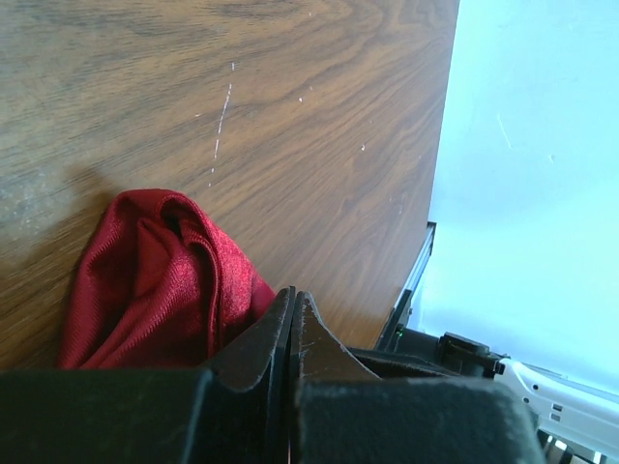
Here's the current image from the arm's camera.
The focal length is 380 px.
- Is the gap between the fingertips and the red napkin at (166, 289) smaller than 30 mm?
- Nope.
